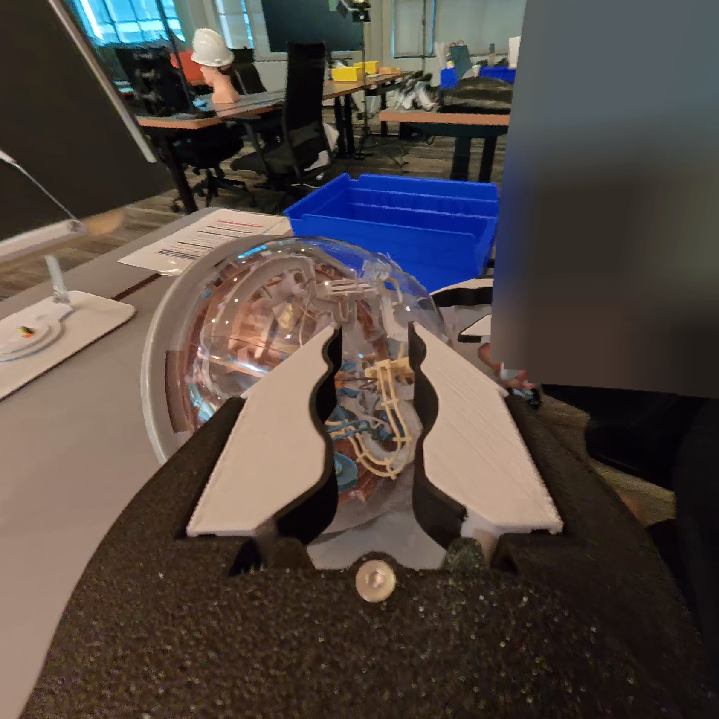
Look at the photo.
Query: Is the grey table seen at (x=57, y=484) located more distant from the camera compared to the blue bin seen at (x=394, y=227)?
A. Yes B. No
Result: B
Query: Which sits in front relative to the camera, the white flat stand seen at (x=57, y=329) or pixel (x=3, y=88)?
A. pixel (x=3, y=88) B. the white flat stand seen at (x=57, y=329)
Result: A
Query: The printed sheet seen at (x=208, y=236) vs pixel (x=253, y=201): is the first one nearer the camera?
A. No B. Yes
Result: B
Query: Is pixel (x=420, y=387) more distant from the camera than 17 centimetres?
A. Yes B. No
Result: B
